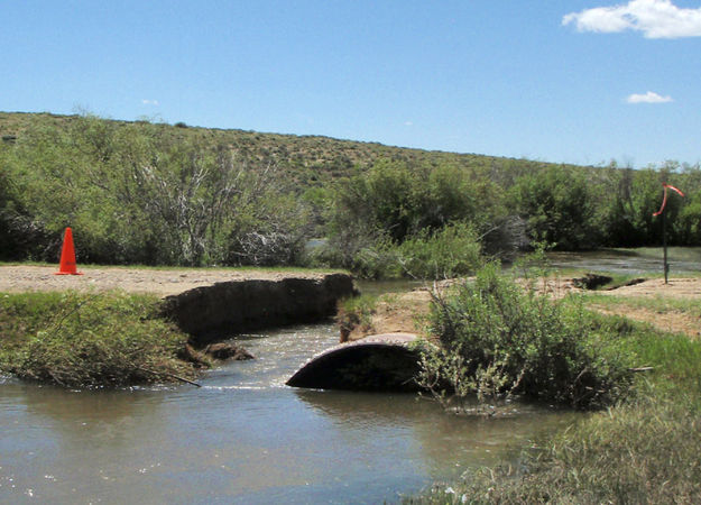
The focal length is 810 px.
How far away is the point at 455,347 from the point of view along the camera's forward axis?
9133 mm

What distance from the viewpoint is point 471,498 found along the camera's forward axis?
17.8ft

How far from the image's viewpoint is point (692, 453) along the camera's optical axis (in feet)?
19.1

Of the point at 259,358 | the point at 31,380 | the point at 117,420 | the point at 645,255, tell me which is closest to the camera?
the point at 117,420

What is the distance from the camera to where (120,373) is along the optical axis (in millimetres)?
9828

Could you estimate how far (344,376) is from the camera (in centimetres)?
1000

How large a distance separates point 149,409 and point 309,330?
6098mm

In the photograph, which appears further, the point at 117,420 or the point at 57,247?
the point at 57,247

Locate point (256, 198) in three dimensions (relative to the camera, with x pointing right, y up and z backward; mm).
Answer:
(-2413, 1394, -20797)

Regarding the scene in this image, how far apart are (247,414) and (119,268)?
9016mm

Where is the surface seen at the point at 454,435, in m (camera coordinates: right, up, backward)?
(0.98, -1.71, -7.59)

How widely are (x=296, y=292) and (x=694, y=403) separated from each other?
366 inches

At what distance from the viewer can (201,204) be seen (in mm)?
19609

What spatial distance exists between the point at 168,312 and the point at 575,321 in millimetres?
5948

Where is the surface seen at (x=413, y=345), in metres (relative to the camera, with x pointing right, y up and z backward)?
(0.70, -1.03, -9.05)

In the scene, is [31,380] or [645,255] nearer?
[31,380]

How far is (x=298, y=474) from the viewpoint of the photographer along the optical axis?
643 centimetres

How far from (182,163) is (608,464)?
16.1 m

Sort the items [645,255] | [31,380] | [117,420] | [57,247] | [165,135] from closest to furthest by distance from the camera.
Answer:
[117,420]
[31,380]
[57,247]
[165,135]
[645,255]

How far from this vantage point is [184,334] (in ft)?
37.3

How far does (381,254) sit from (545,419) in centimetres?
1499

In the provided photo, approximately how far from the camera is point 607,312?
11.2 meters

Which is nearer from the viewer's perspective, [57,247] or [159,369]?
[159,369]
